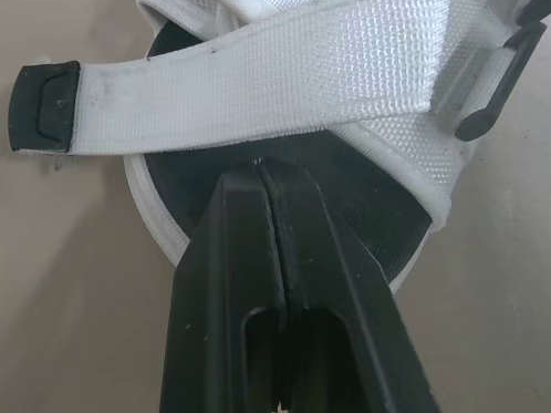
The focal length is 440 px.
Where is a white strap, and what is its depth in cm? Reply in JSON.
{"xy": [352, 55], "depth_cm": 8.9}
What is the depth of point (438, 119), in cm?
10.6
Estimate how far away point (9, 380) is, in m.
0.088
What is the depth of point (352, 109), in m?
0.089
